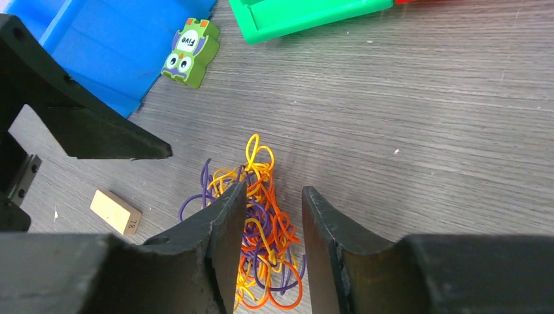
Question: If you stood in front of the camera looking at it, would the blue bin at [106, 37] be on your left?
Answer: No

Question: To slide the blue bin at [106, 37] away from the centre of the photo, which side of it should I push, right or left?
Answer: Right

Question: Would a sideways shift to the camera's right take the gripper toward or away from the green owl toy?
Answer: Away from

